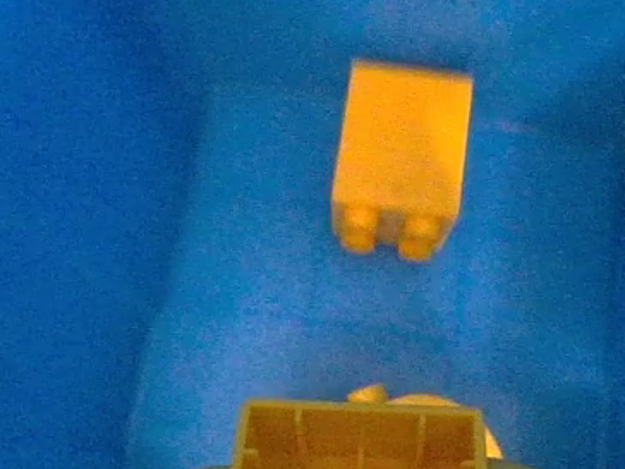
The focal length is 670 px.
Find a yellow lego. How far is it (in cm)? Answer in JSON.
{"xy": [406, 119], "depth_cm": 17.2}
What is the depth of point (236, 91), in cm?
20.3
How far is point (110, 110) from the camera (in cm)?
13.9
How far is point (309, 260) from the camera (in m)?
0.193
